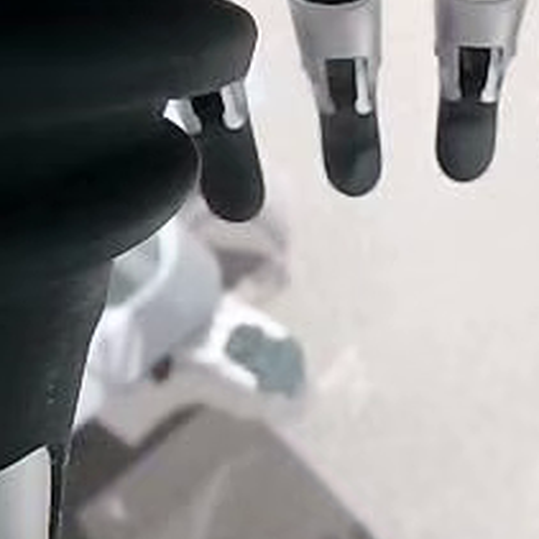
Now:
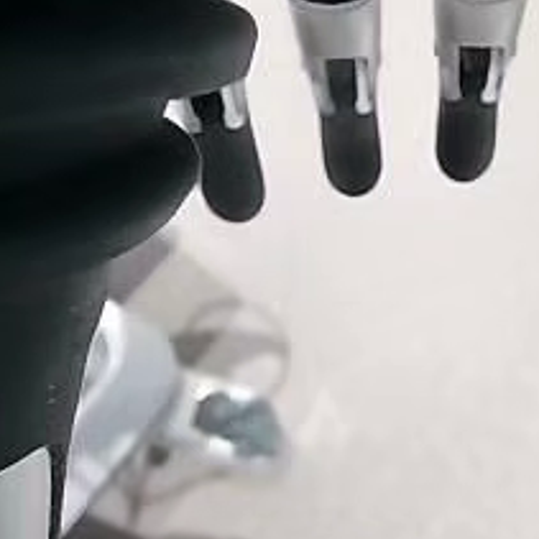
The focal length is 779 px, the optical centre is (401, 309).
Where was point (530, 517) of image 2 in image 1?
[528, 514]
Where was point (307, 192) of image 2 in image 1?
hidden
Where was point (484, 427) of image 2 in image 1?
[503, 417]
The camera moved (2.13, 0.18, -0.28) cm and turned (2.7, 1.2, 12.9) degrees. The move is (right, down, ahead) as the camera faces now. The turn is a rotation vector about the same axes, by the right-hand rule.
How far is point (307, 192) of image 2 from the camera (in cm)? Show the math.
Same point in image 1: hidden, so can't triangulate
Depth by eye ≈ 67.0 cm
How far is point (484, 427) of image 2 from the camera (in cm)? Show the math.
Same point in image 1: (503, 417)
Lens distortion: small
Corrected for the turn = (503, 417) rotated by (-2.7, -1.2, -12.9) degrees = (513, 430)
Parallax in x = 513 - 484 = 29 px
Pixels from centre = 513 - 401 = 112 px
Depth = (focal length × move right - pixels from centre × move ahead) / parallax = (779 × 2.13 - 112 × (-0.28)) / 29 = (1659.27 - (-31.36)) / 29 = 1690.63 / 29 = 58.3 cm
